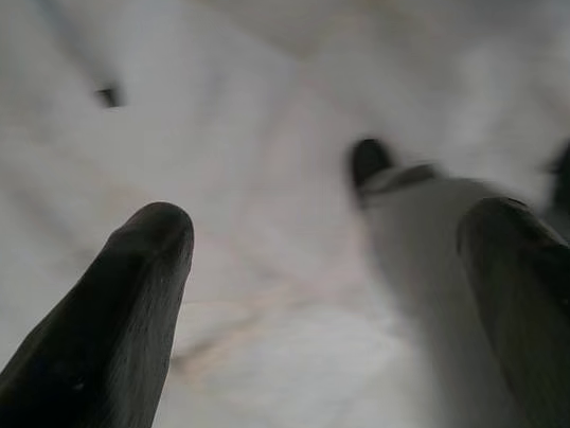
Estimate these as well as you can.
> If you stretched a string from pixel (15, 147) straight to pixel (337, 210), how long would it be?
roughly 23.3 inches
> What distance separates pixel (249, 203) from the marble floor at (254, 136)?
roughly 3.8 inches
